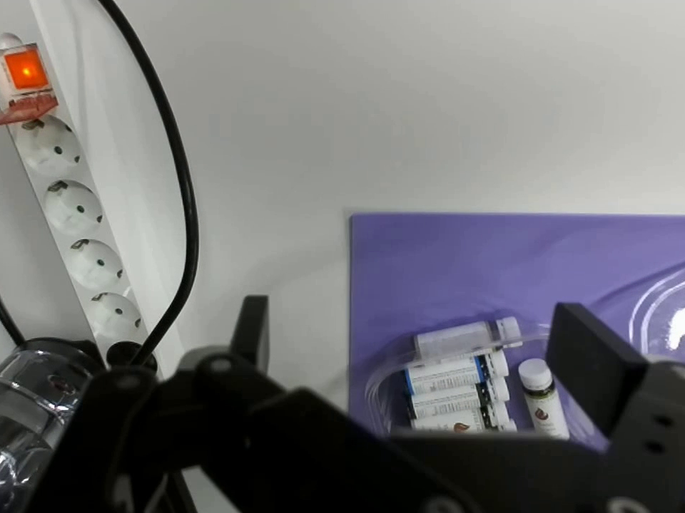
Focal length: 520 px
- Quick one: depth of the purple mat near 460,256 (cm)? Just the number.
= 37.8
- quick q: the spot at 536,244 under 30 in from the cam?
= yes
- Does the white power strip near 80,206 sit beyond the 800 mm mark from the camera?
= no
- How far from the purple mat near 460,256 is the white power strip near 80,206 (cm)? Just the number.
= 26.5
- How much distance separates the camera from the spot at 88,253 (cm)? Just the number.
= 35.8
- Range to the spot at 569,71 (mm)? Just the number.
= 323
